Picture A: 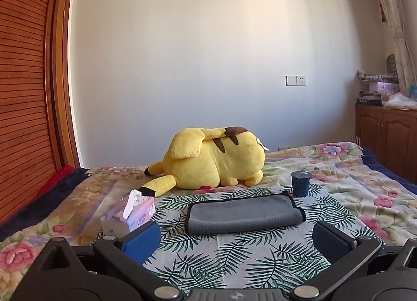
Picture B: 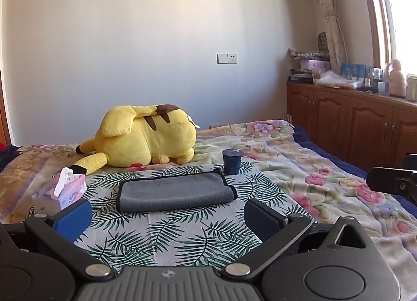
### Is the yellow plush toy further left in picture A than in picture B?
no

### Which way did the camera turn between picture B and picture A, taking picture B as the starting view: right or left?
left

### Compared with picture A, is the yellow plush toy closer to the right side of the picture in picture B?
no

